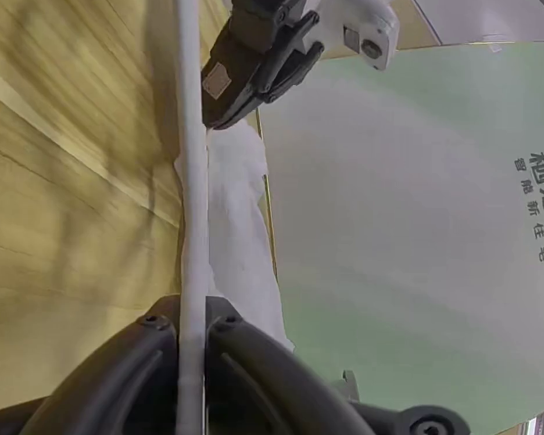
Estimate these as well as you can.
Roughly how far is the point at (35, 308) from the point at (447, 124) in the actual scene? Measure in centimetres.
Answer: They're about 101.1 cm apart.
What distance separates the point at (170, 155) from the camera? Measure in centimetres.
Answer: Roughly 24.1 cm.
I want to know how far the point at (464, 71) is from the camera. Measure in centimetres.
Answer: That's 89.8 cm.
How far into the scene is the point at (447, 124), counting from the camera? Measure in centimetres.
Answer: 86.2 cm, roughly.
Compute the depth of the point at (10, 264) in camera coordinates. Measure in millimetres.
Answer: 85 mm.
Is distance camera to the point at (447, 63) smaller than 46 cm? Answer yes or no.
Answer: no
